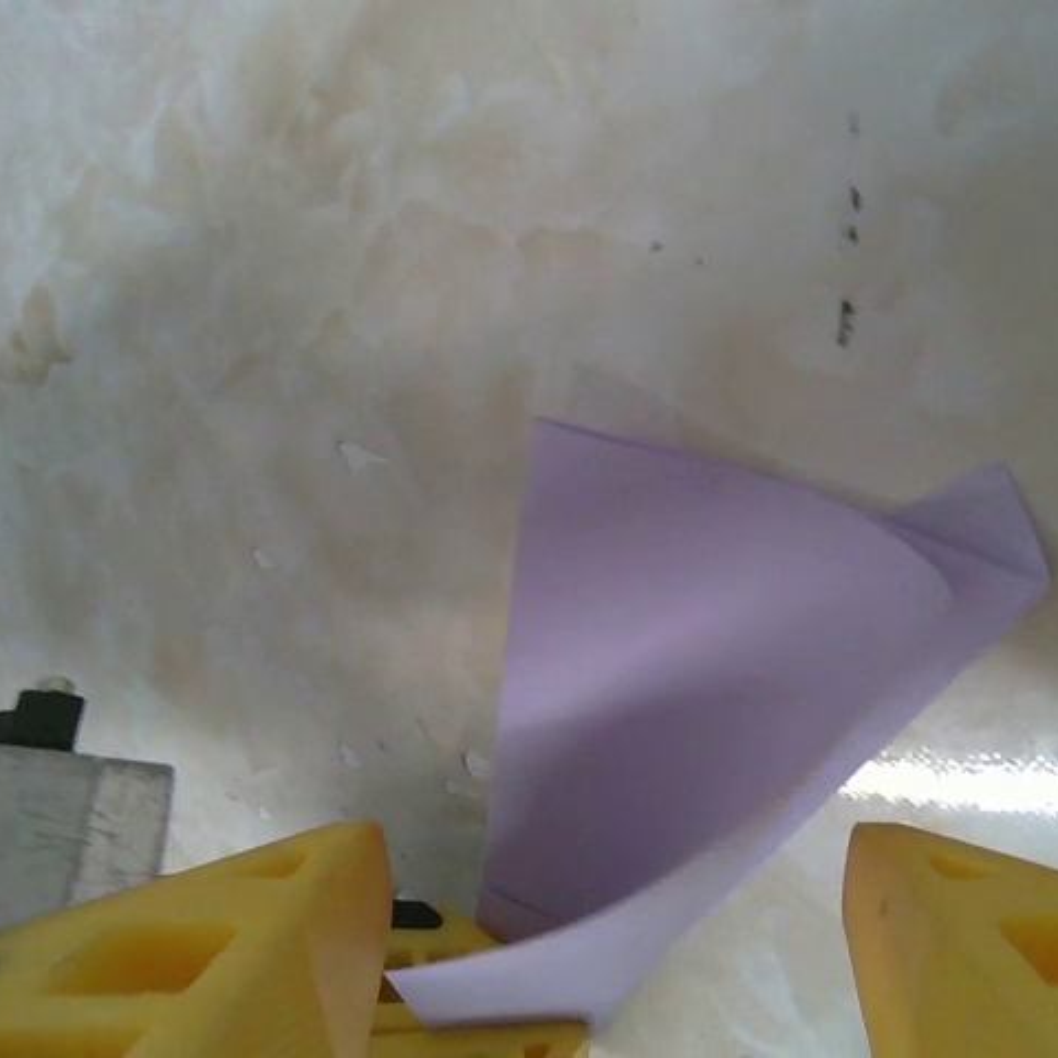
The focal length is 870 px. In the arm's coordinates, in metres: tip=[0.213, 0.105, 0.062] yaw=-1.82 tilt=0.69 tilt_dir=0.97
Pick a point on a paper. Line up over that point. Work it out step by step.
Paper: pixel (728, 633)
Going straight down, the gripper lands at: (819, 710)
Offset right in the image ≈ -0.016 m
Offset up in the image ≈ 0.009 m
Image right, in the arm's axes = (cos(yaw), sin(yaw)) = (cos(-1.82), sin(-1.82)) = (-0.247, -0.969)
Image up, in the arm's axes = (-sin(yaw), cos(yaw)) = (0.969, -0.247)
Move = offset right × image right + offset up × image up = -0.016 × (-0.247, -0.969) + 0.009 × (0.969, -0.247) = (0.013, 0.013) m
New position = tip + move = (0.213, 0.105) + (0.013, 0.013) = (0.226, 0.118) m
Distance to move = √(0.013² + 0.013²) = 0.018 m
Lined up already (within 0.02 m)? 0.018 < 0.02, so yes
